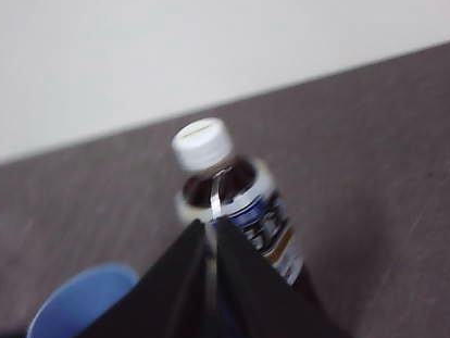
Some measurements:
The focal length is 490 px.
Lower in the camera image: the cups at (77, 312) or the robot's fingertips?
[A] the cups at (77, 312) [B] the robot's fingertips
A
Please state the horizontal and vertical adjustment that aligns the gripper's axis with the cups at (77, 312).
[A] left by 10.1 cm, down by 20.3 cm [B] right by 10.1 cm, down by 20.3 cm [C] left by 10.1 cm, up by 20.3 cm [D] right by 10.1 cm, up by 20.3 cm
A
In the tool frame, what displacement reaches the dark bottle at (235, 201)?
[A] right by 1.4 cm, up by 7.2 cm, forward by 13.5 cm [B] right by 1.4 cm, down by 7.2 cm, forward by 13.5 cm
B
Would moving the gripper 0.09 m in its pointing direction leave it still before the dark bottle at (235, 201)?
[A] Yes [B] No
A
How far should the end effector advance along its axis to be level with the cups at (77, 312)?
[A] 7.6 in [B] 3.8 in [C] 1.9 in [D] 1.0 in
A
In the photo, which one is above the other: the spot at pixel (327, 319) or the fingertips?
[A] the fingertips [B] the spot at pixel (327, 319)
A
